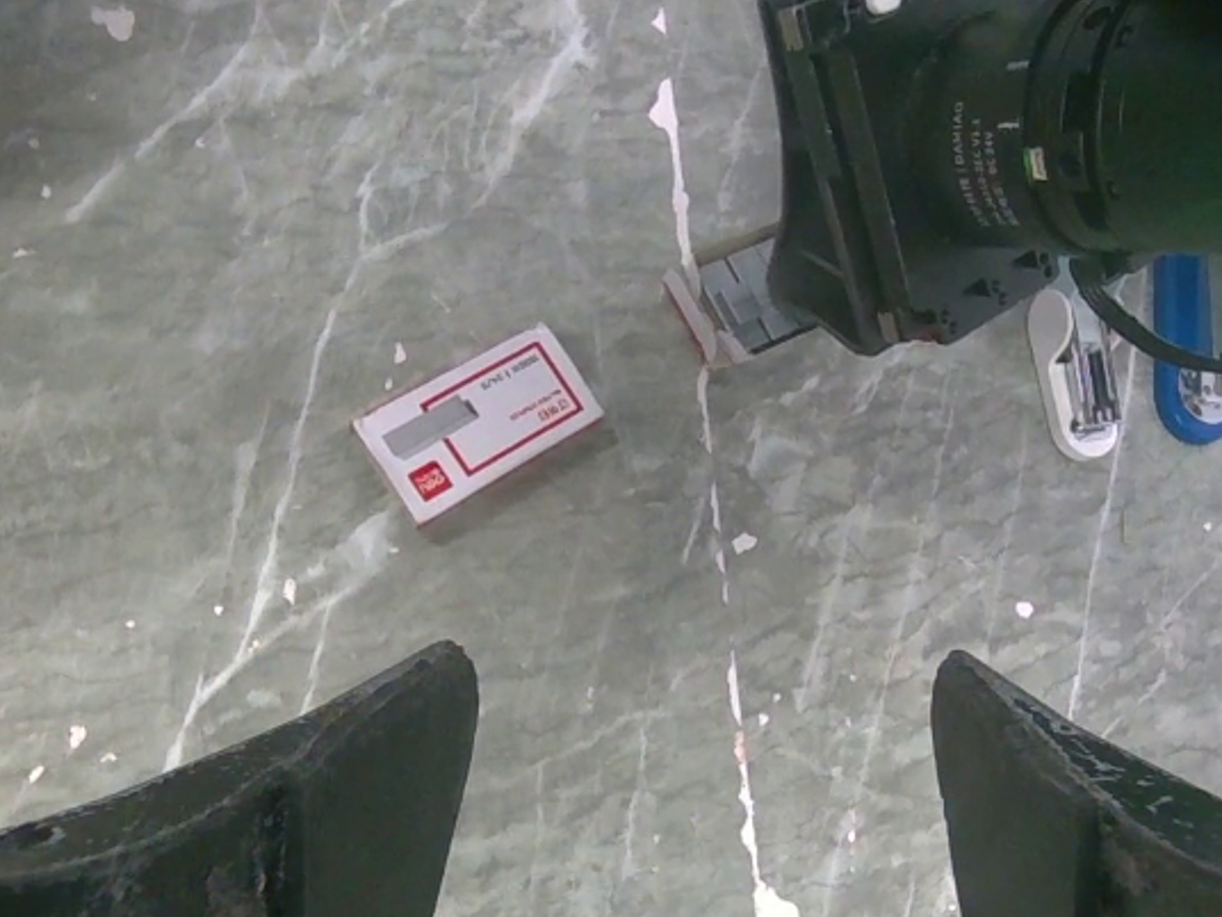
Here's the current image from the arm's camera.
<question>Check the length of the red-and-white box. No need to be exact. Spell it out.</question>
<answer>Seven centimetres</answer>
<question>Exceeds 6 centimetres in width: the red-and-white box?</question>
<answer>No</answer>
